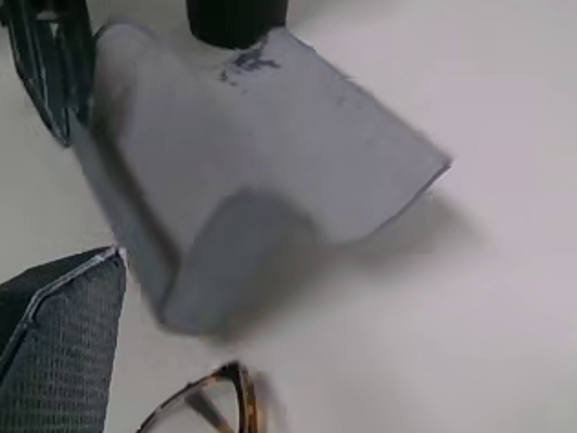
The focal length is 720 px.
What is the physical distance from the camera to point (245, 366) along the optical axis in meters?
0.26

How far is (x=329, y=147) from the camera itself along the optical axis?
31.7cm

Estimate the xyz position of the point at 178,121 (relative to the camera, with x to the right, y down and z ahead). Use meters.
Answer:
(-0.046, -0.040, 0.306)

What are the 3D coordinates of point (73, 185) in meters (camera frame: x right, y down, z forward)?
(-0.098, -0.014, 0.333)

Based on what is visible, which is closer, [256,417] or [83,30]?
[256,417]

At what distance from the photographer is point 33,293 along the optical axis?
0.08 m

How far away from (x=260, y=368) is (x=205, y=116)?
0.11 meters

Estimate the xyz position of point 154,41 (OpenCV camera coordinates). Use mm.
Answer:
(-63, -83, 345)

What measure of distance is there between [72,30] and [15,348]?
275 millimetres

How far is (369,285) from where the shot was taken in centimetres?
28.9

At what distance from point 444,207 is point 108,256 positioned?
25.0 cm

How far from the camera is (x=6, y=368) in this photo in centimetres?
6.6

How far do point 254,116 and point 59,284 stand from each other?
0.27m

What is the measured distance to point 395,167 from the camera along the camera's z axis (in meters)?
0.30

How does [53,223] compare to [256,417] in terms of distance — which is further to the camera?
[53,223]

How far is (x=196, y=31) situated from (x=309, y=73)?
100 mm

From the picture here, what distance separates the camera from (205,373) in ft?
0.84

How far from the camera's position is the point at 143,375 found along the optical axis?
255mm

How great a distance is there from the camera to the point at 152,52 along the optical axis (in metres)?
0.34

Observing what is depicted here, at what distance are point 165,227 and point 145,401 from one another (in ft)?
0.21
